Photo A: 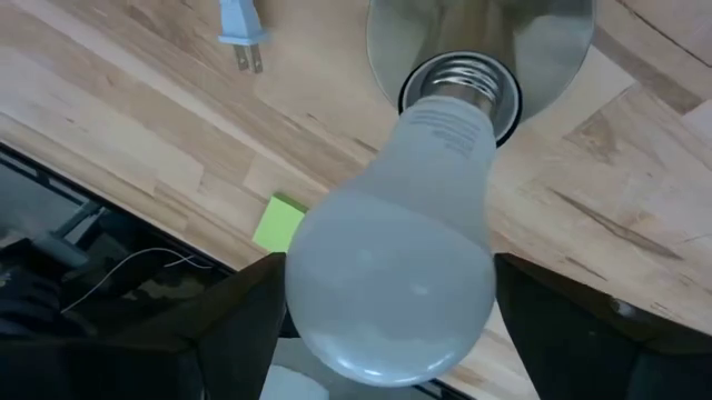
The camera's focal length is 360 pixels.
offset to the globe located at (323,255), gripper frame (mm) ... left by 19, up by 14, back by 22
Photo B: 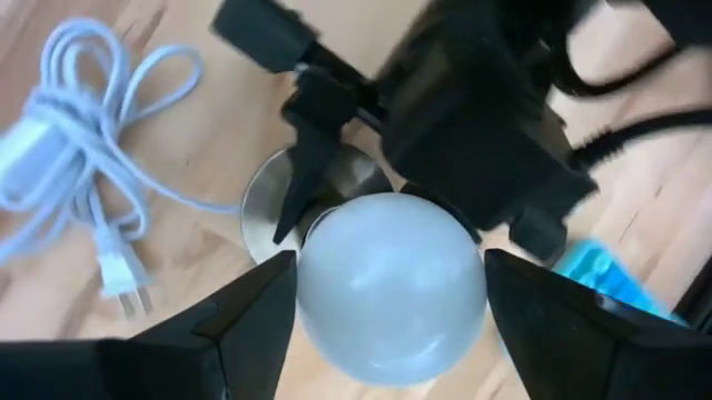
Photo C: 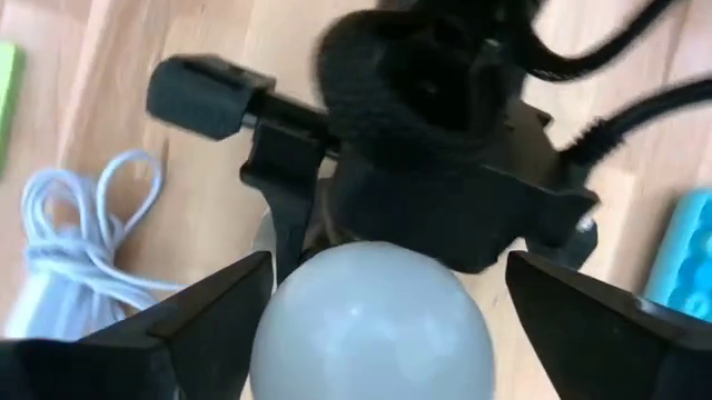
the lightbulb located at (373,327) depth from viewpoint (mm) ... 72
